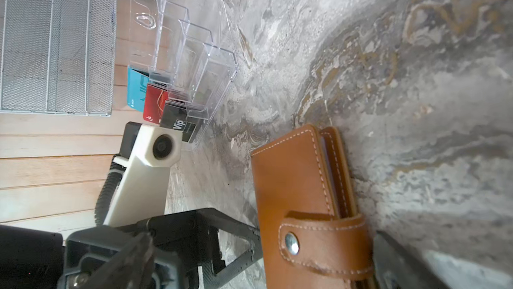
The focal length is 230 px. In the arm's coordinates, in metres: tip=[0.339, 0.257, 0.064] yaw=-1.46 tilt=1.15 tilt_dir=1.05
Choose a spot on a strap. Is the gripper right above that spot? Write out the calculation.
Strap: pixel (335, 245)
Going straight down, the gripper lands at: (297, 235)
Offset right in the image ≈ 0.017 m
Offset up in the image ≈ 0.001 m
Image right, in the arm's axes = (cos(yaw), sin(yaw)) = (cos(-1.46), sin(-1.46)) = (0.111, -0.994)
Image up, in the arm's axes = (-sin(yaw), cos(yaw)) = (0.994, 0.111)
Move = offset right × image right + offset up × image up = 0.017 × (0.111, -0.994) + 0.001 × (0.994, 0.111) = (0.003, -0.017) m
Goal = tip + move = (0.339, 0.257) + (0.003, -0.017) = (0.342, 0.240) m
Length of the move = √(0.003² + (-0.017)²) = 0.017 m
Lined up (within 0.02 m)? 0.017 < 0.02, so yes
